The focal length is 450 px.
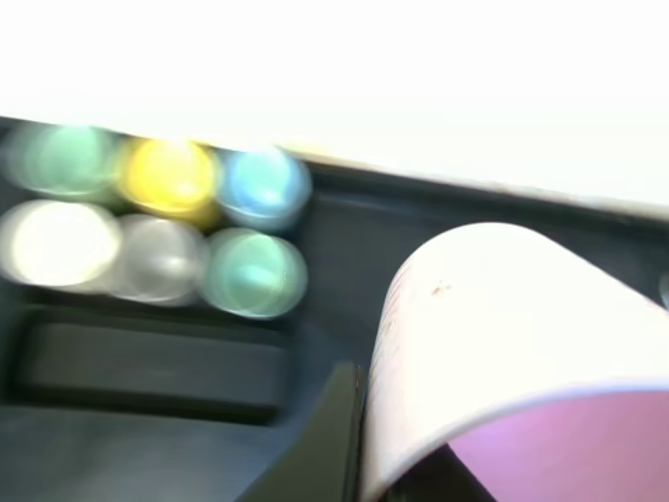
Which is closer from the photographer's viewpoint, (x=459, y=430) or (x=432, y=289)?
(x=459, y=430)

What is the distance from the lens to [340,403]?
8.2 centimetres

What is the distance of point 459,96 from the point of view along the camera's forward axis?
1.246 feet

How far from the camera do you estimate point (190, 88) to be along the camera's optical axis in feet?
1.272

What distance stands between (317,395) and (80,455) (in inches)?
8.64

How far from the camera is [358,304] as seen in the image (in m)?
0.492

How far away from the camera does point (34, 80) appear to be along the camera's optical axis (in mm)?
387

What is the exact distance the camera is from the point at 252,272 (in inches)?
16.90

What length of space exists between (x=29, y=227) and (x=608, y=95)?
0.500m

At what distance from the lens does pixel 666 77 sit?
34.8cm

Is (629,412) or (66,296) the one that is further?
(66,296)

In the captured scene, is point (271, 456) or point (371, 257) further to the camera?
point (371, 257)

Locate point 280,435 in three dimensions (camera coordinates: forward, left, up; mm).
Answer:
(436, 51, -178)

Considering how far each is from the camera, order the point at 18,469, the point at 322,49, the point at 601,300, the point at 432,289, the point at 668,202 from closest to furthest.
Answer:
the point at 601,300 → the point at 432,289 → the point at 322,49 → the point at 18,469 → the point at 668,202

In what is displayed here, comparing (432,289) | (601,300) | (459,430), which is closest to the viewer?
(459,430)

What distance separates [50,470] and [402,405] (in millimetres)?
453

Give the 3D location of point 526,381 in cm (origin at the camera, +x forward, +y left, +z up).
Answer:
(6.1, -2.6, -1.8)

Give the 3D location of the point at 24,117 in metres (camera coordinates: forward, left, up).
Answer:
(0.433, 0.294, 0.126)

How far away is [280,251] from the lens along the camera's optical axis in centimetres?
41.7

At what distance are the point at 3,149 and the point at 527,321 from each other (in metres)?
0.582

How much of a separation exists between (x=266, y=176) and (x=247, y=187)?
2.2cm

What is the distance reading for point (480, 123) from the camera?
0.411 m

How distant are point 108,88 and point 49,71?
0.044 metres
